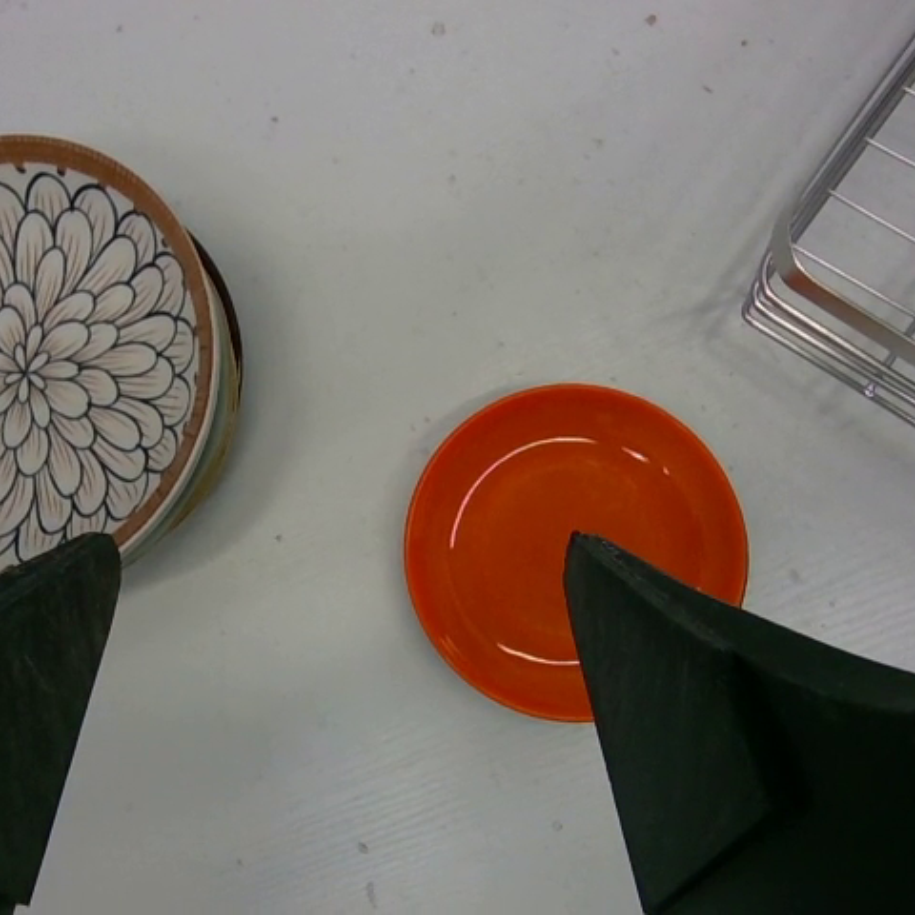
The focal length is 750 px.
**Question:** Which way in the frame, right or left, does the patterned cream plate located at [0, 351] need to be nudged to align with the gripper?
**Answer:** Right.

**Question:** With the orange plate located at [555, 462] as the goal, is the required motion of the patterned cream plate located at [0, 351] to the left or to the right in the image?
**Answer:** Right.

